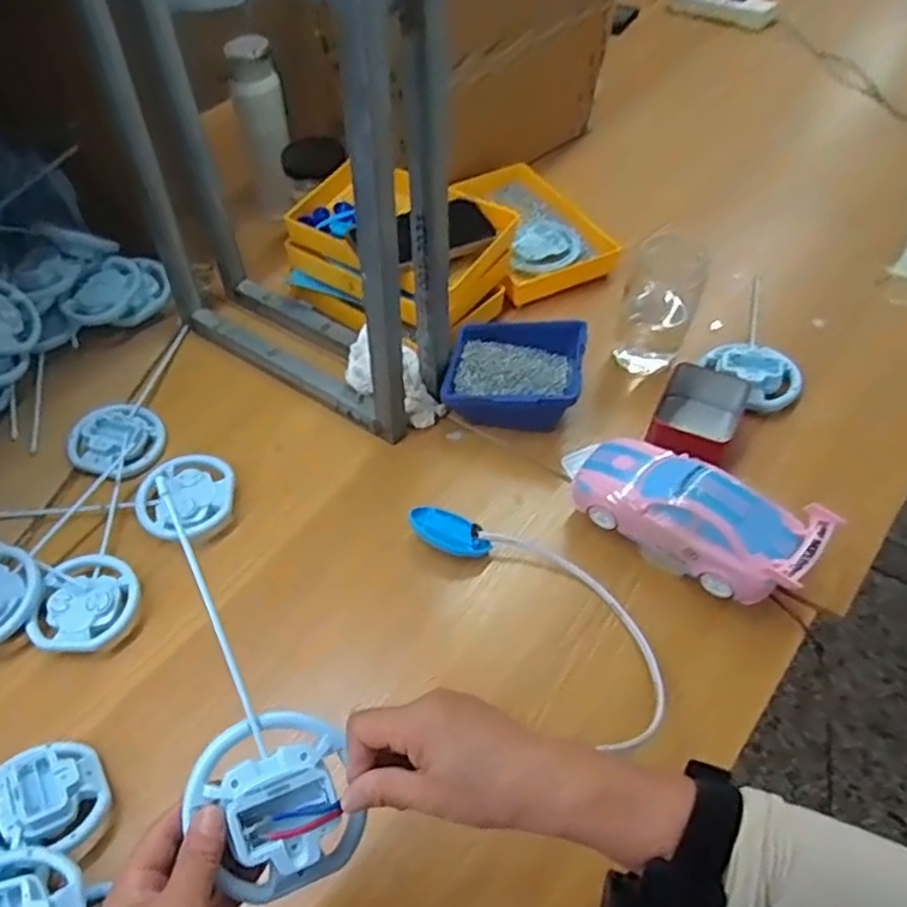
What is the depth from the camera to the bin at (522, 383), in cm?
72.7
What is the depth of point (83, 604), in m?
0.636
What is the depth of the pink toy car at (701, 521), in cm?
59.6
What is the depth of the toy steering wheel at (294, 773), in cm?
39.7
